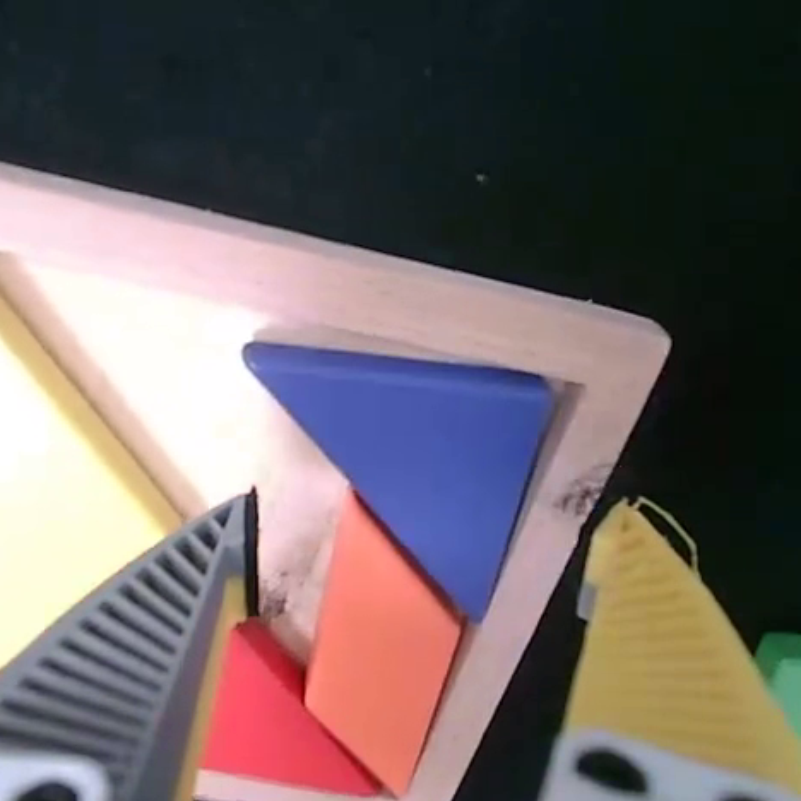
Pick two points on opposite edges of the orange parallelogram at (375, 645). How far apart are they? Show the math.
Actual size ~ 3.0 cm
Edges: (315, 633), (452, 662)
Size in the image = sqrt((452 - 315)**2 + (662 - 633)**2) = 140 px
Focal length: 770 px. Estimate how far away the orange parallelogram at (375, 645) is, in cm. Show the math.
Depth = focal length * actual size / size in the image = 770 * 3.0 / 140 = 16.5 cm
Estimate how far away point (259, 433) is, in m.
0.144
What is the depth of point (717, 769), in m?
0.076
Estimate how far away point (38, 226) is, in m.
0.125
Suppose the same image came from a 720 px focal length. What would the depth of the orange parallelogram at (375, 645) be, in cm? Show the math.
Depth = focal length * actual size / size in the image = 720 * 3.0 / 140 = 15.4 cm
